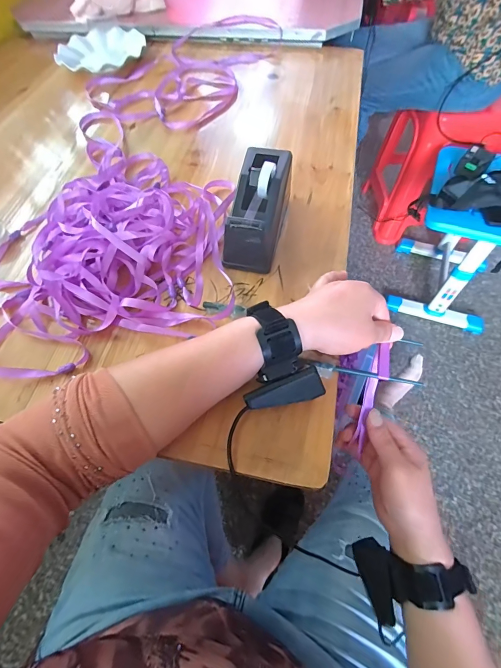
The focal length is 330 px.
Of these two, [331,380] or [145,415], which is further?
[331,380]

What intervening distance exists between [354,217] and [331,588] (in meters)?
1.348

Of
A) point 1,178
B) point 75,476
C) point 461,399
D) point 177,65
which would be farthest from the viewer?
point 461,399

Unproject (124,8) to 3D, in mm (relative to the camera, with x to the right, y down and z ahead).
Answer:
(-285, -739, 751)

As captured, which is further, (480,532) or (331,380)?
(480,532)

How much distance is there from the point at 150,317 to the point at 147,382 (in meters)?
0.136

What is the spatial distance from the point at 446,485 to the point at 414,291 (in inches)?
26.63

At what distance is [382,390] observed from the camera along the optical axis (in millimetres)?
925

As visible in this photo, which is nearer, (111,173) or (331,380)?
(331,380)

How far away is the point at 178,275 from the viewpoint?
39.9 centimetres

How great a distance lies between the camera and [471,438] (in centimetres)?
97.3

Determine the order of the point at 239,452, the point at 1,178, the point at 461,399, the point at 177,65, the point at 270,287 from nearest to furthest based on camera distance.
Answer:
the point at 239,452 < the point at 270,287 < the point at 1,178 < the point at 177,65 < the point at 461,399

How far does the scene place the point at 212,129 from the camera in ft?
1.841

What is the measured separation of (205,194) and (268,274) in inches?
6.52

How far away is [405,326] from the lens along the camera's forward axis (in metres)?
1.176

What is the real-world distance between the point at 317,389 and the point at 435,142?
1.157 m

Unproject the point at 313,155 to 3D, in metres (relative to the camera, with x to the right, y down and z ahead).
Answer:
(0.098, -0.279, 0.517)

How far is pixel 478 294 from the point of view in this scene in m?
1.230

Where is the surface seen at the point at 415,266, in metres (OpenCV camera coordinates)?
(0.657, -0.270, 1.314)

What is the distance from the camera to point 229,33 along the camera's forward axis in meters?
0.720

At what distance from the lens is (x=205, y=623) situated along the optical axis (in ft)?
1.144

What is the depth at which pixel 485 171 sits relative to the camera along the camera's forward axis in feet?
3.051

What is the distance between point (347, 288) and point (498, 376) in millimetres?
1058
